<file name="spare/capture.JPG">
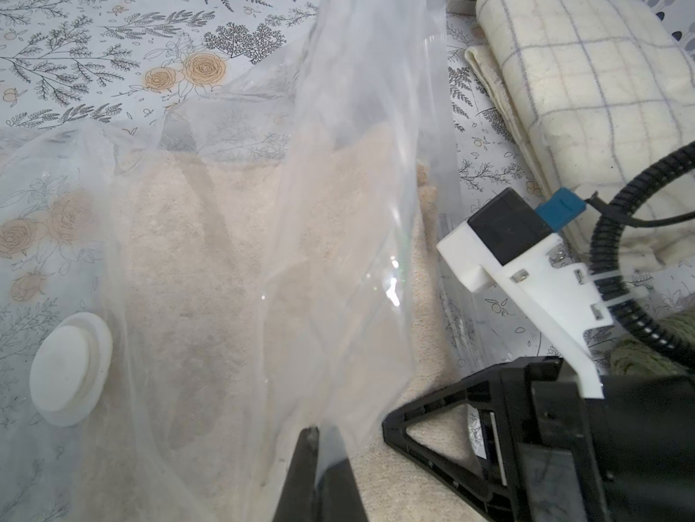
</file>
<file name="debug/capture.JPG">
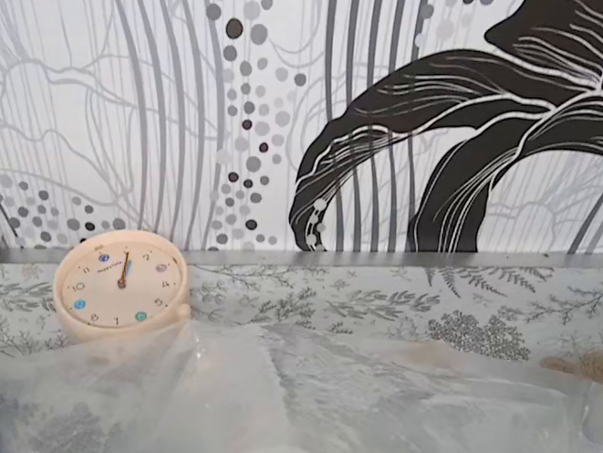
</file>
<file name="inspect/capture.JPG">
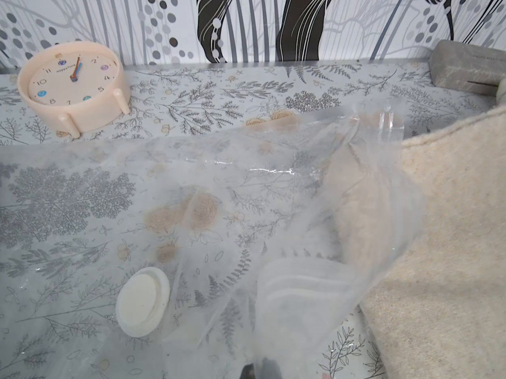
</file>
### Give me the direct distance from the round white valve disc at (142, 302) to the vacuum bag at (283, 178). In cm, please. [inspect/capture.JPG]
20.3 centimeters

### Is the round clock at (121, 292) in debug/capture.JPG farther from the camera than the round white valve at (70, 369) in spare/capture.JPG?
Yes

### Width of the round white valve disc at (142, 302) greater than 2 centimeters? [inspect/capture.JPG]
Yes

